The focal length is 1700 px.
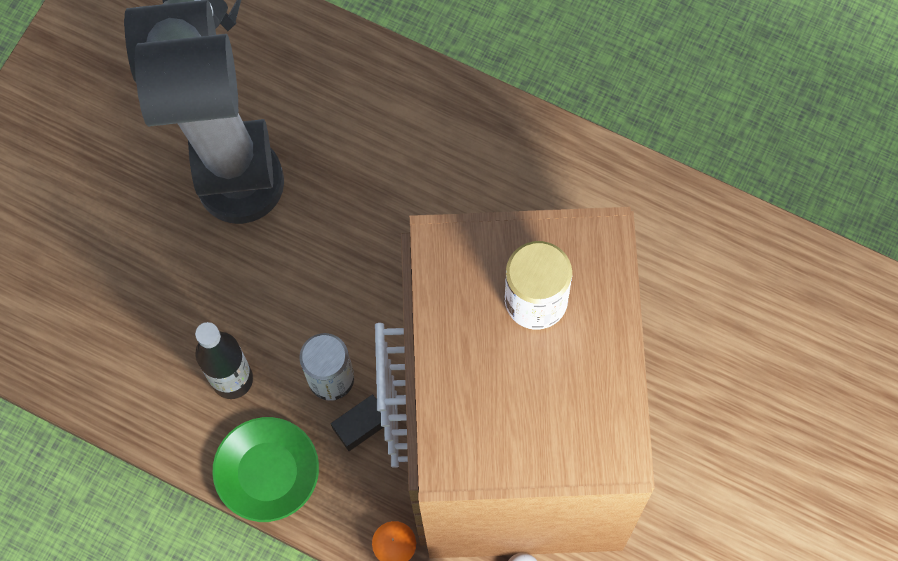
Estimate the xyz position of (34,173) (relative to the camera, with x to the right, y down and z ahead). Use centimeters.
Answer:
(-61.4, -15.8, 251.8)

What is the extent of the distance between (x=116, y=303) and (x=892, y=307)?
1114 mm

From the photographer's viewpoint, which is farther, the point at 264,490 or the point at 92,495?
the point at 92,495

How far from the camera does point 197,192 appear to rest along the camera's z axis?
7.846ft

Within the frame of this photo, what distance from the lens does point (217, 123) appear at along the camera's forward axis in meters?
2.10

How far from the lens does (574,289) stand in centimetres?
200.7

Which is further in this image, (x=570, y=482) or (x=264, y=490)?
(x=264, y=490)

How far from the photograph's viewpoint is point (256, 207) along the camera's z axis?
2.46 m

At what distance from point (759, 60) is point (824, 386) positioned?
3.467 feet

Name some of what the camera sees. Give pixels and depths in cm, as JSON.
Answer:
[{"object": "plate", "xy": [265, 469], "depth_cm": 237.1}]

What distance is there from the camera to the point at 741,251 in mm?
2461

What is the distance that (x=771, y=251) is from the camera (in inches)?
96.84

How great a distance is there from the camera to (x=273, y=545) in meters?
3.01

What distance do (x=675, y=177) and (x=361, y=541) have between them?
27.55 inches

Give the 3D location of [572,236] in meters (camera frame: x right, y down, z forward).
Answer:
(0.147, -0.052, 2.027)

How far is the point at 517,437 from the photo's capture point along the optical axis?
195.4cm

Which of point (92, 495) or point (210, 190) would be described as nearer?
point (210, 190)

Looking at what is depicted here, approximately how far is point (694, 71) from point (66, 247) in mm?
1349
